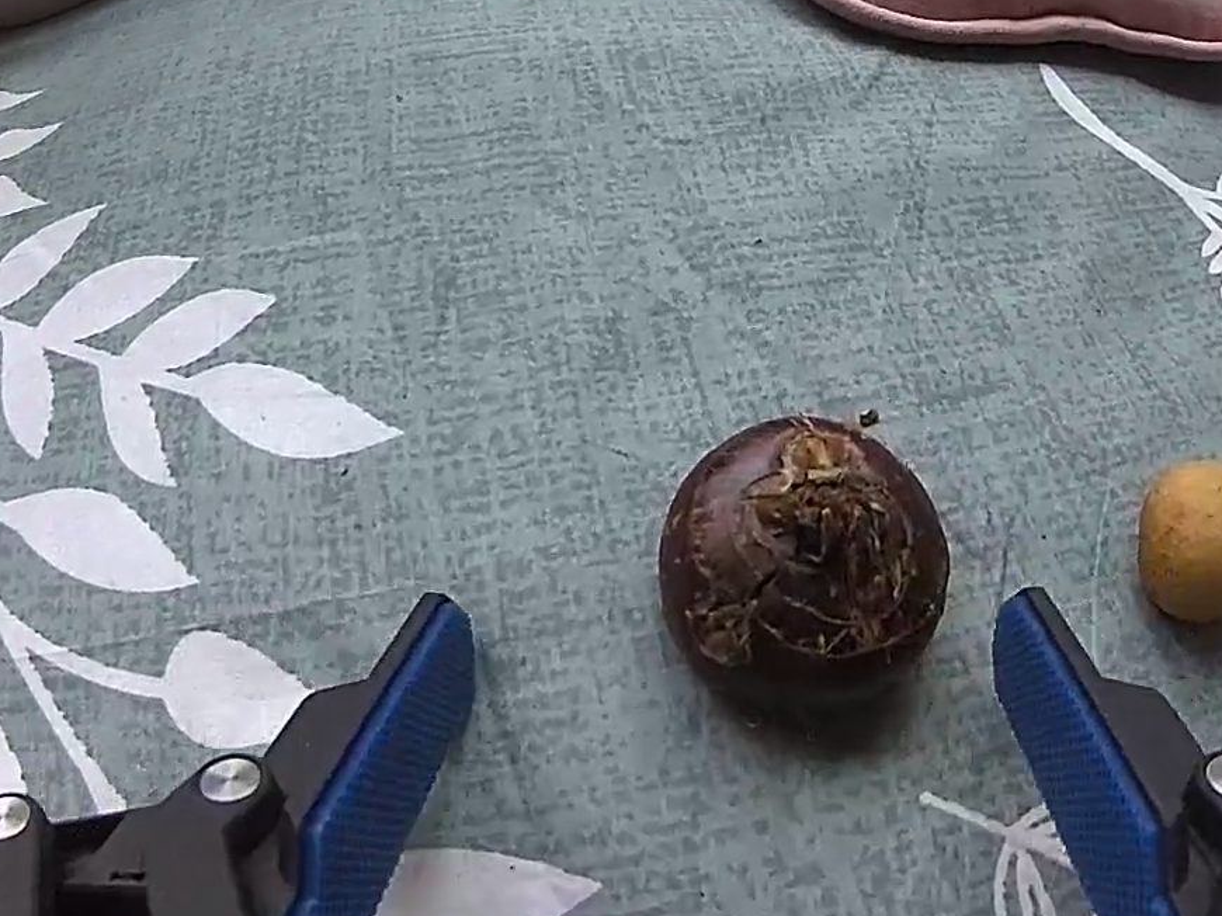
Q: Suppose someone pokes the small yellow fruit @ x=1207, y=520 so it slides left in the picture; does it go away from the centre or toward the centre of the frame?
Options: toward the centre | away from the centre
A: toward the centre
Q: To keep the small yellow fruit @ x=1207, y=520 in view, which half of the photo should you cover, the right or left?
Options: left | right
A: left
